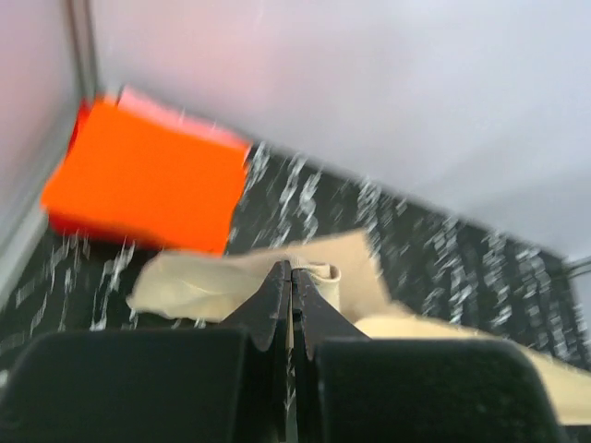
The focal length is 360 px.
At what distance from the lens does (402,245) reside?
735 mm

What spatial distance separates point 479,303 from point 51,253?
77.3cm

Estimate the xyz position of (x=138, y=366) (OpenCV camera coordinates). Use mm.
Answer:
(-14, 13, 33)

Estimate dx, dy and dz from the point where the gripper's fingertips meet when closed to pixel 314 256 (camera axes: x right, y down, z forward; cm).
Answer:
(3.3, 3.6, 49.3)

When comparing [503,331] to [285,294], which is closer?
[285,294]

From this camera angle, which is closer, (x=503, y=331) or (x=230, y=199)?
(x=230, y=199)

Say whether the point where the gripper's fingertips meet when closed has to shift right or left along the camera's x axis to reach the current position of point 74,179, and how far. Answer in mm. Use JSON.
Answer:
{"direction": "left", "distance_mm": 279}

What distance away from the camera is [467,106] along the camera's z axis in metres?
0.56

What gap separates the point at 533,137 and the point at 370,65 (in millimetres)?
314

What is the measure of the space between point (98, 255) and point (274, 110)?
36.2 cm

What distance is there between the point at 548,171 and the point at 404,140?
282mm

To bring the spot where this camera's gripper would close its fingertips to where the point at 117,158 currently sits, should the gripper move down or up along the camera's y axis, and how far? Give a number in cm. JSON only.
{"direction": "up", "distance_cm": 11.0}

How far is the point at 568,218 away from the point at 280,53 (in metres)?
0.71

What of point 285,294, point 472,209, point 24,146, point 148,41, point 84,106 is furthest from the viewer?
point 472,209

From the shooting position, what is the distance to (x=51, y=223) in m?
0.50

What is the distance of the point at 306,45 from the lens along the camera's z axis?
51.0 cm

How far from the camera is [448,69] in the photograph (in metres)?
0.51

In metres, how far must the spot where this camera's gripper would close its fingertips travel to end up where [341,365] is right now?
0.11

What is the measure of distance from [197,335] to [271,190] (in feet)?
2.10

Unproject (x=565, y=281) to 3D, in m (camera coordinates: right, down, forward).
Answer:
(0.671, 0.143, 0.889)

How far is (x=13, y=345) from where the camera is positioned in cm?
42.6

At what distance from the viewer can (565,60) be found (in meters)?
0.48

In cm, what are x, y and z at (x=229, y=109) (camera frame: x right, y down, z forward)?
(-11.9, -20.4, 63.6)

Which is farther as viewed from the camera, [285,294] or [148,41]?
[148,41]

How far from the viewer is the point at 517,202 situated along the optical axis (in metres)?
0.76

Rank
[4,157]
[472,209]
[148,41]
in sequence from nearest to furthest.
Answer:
[4,157] → [148,41] → [472,209]

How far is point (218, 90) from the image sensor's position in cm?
60.3
